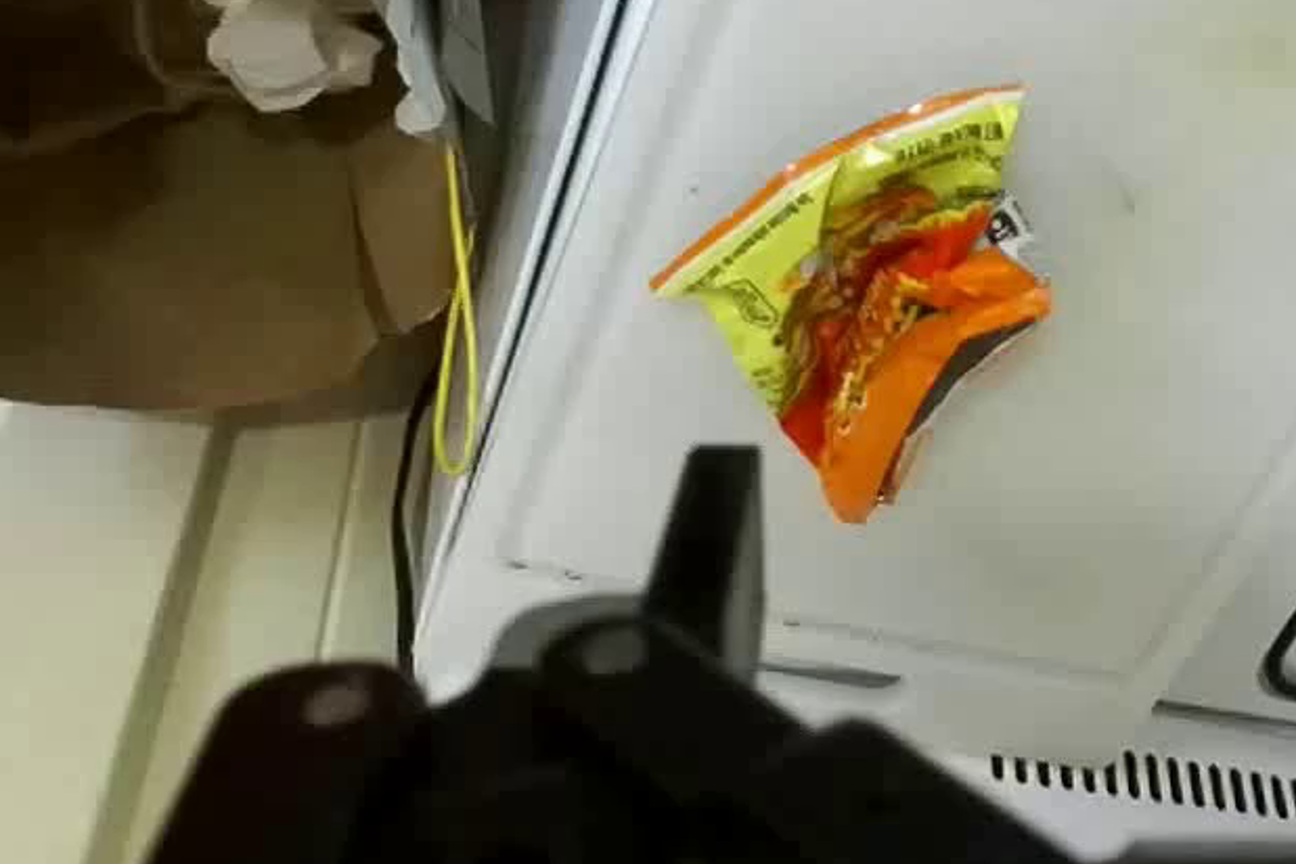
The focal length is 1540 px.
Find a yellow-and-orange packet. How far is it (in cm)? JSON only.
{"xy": [861, 283], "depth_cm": 47.6}
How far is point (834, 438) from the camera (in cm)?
47.8
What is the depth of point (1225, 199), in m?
0.493
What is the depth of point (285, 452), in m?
0.766
